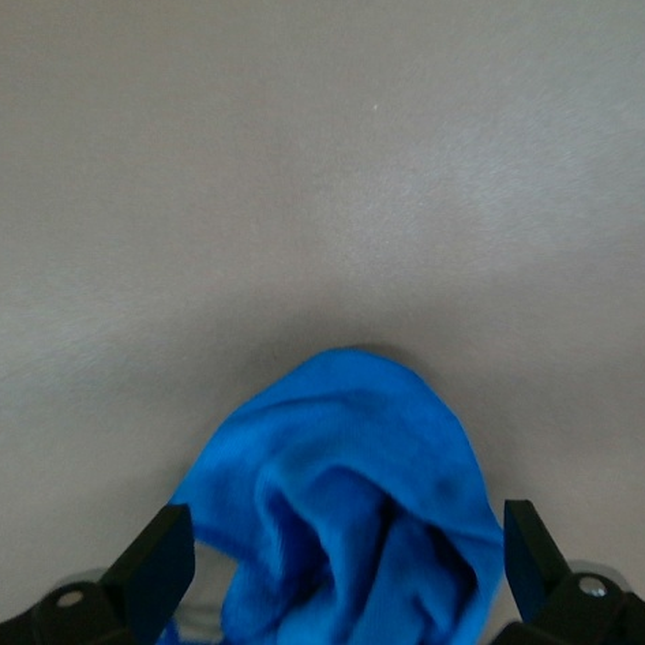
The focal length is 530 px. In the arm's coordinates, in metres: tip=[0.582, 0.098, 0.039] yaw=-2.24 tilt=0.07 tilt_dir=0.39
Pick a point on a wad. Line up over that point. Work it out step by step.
Wad: pixel (347, 502)
Going straight down, the gripper lands at: (349, 511)
Gap right in the image ≈ -0.001 m
Gap up in the image ≈ 0.002 m
Image right, in the arm's axes = (cos(yaw), sin(yaw)) = (cos(-2.24), sin(-2.24)) = (-0.620, -0.784)
Image up, in the arm's axes = (-sin(yaw), cos(yaw)) = (0.784, -0.620)
Move = gap right × image right + gap up × image up = -0.001 × (-0.620, -0.784) + 0.002 × (0.784, -0.620) = (0.002, 0.000) m
Target = tip + move = (0.582, 0.098) + (0.002, 0.000) = (0.584, 0.098) m
Length of the move = √(0.002² + 0.000²) = 0.002 m
Lined up before moving (within 0.02 m)? 0.002 < 0.02, so yes
